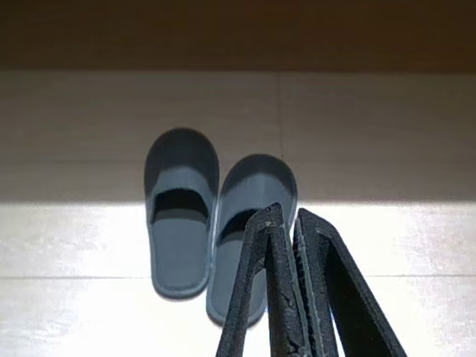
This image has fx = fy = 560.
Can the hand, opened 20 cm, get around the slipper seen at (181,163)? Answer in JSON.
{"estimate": true}

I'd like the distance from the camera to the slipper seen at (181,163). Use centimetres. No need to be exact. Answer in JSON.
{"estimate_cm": 77}

